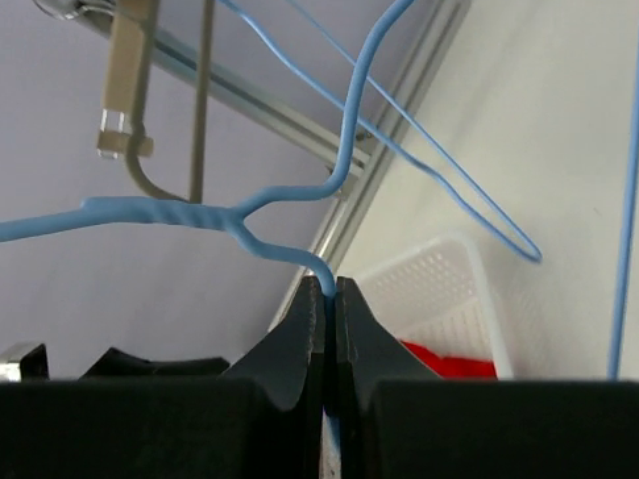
**Question:** Distance from camera: which is greater, point (593,140) or point (177,286)? Reply in plain English.
**Answer:** Between point (593,140) and point (177,286), the object deeper in the scene is point (177,286).

**Question:** what is distance of point (108,71) to the camera
Give it in inches. Reply in plain English.
**Answer:** Along the camera's viewing axis, point (108,71) is 20.4 inches out.

**Question:** Estimate the distance between the camera and point (198,373). Give it in inches. Reply in plain English.
**Answer:** The camera is separated from point (198,373) by 19.4 inches.

**Question:** Check which of point (583,46) and point (432,134) is farther from the camera. Reply in plain English.
**Answer:** In this photo, of point (583,46) and point (432,134), the more distant one is point (432,134).

**Question:** Tell me how far into the scene point (165,101) sits, measured from the camera. Give it in inches. Reply in plain English.
**Answer:** From where the picture was taken, point (165,101) is about 26.1 inches away.

